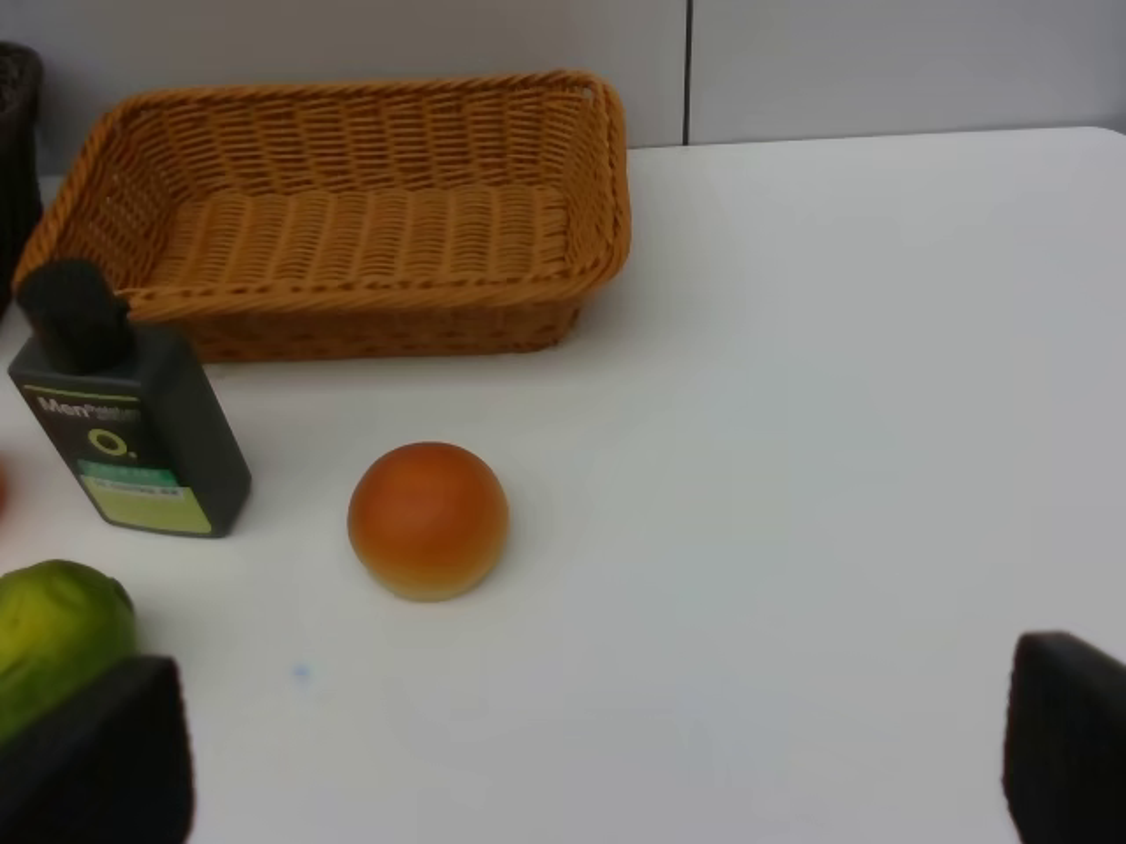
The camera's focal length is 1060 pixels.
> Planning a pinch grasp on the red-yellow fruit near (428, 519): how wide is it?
2.6 in.
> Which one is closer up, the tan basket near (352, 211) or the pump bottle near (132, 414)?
The pump bottle.
